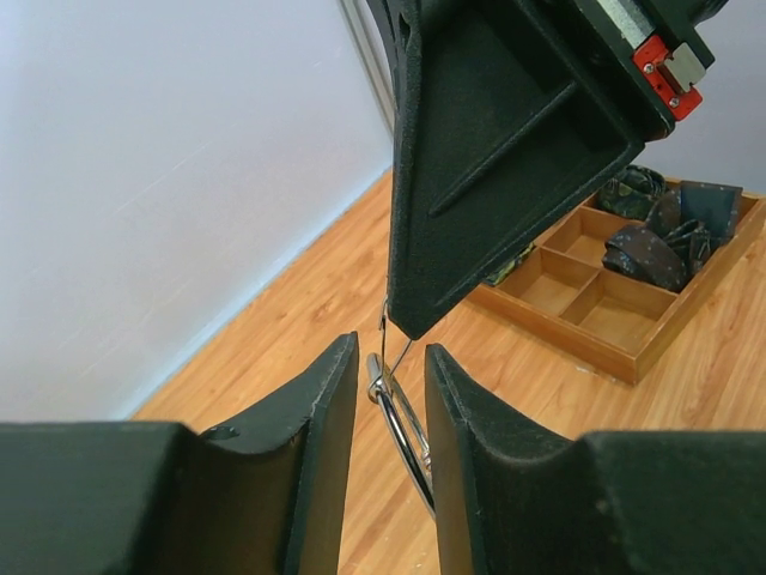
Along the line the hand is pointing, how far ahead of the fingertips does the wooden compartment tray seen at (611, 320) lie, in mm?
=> 233 millimeters
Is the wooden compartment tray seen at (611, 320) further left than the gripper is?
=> no
